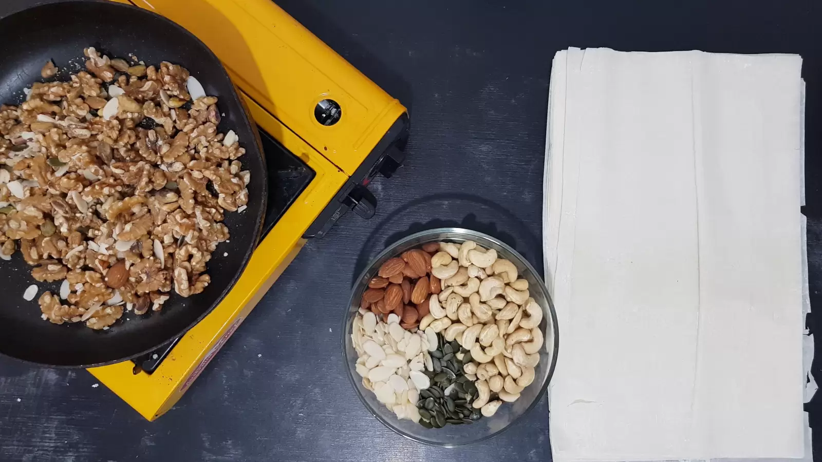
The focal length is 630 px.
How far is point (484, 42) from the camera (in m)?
0.580
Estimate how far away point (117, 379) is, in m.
0.463
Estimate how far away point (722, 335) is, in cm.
52.1
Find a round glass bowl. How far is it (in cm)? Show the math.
Location: (505, 408)
Opposite edges: (449, 228), (465, 443)
Size in the image = sqrt((465 - 449)**2 + (443 - 228)**2) = 216 px
True size ~ 18.0 cm
Distance = focal length * true size / size in the image = 630 * 18.0 / 216 = 52.5 cm
